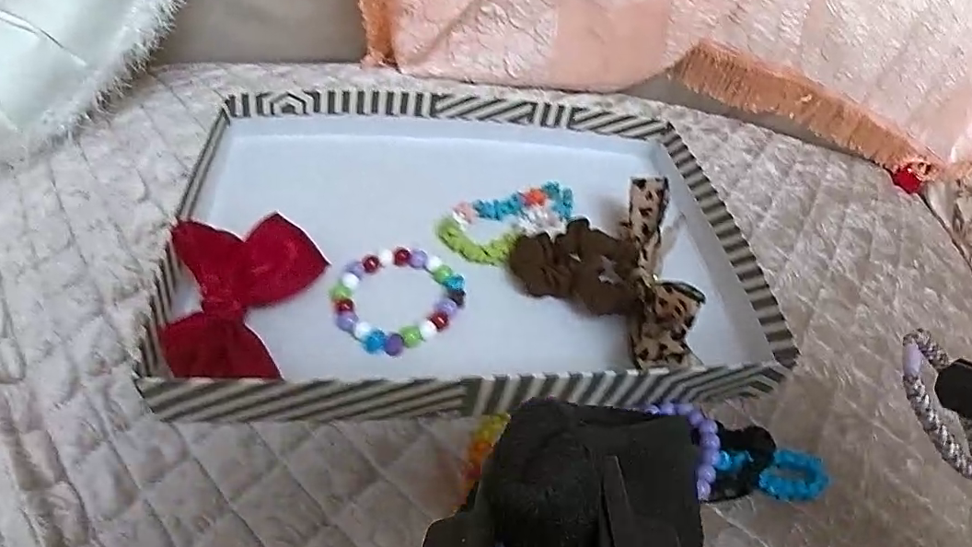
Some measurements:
To make the centring error on the red bow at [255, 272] worse, should the camera be rotated left or right?
right
Would panning the wrist camera slightly right bring the red bow nearer the image centre?
no
